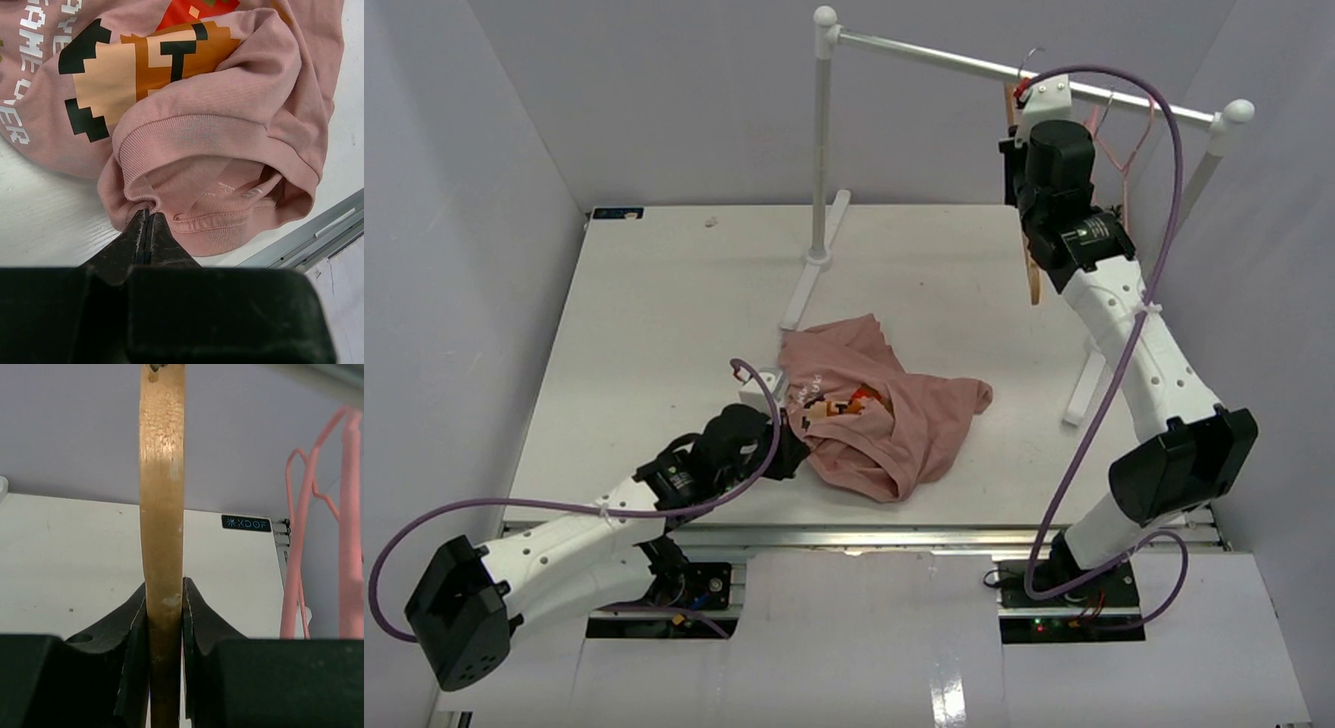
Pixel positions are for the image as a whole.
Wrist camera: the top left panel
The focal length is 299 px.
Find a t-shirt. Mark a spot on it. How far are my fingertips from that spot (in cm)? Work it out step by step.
Where the fingertips would meet: pixel (151, 218), depth ~ 14.9 cm
T-shirt: pixel (228, 144), depth ~ 17.9 cm
Ahead = object depth - fingertip depth = 17.9 - 14.9 = 3.0 cm
Right of the fingertips ~ 4.5 cm
Down from the fingertips ~ -4.1 cm
Distance = sqrt(ahead**2 + right**2 + down**2) = sqrt(3.0**2 + 4.5**2 + (-4.1)**2) = 6.8 cm
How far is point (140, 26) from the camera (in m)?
0.191
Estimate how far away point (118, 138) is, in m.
0.158
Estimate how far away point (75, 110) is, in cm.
17.5
